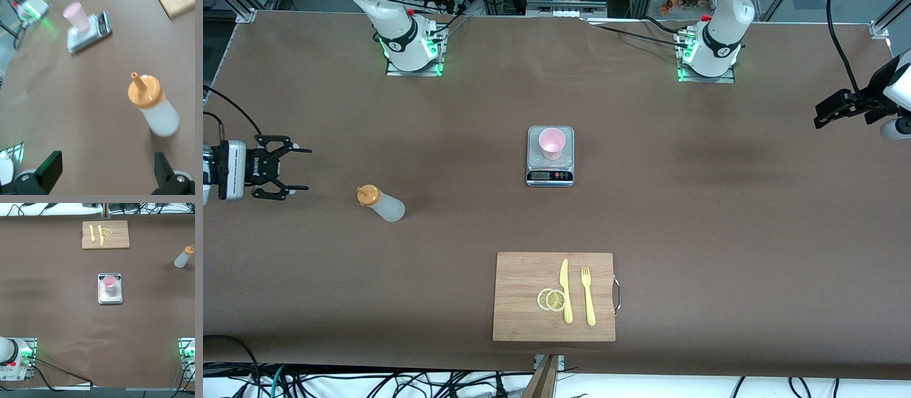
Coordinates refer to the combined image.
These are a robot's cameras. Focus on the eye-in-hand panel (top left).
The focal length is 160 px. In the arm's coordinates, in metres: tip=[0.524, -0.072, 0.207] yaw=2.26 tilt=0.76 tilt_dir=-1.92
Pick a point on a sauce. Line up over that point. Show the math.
Sauce: at (154, 106)
Going straight down, the gripper lands at: (159, 170)
Gap right in the image: about 0.037 m (measured in the arm's xy plane; from this camera angle, the point appears left of the landing spot)
Gap up in the image: about 0.081 m
Image right, in the arm's axes = (cos(yaw), sin(yaw)) = (cos(2.26), sin(2.26)) = (-0.636, 0.772)
Image up, in the arm's axes = (-sin(yaw), cos(yaw)) = (-0.772, -0.636)
Move = gap right * image right + gap up * image up = 0.037 * (-0.636, 0.772) + 0.081 * (-0.772, -0.636) = (-0.086, -0.023) m
Target = tip + move = (0.524, -0.072) + (-0.086, -0.023) = (0.438, -0.095) m
Length of the move = sqrt((-0.086)^2 + (-0.023)^2) = 0.089 m
Lined up to begin with (within 0.02 m)? 0.089 >= 0.02, so no
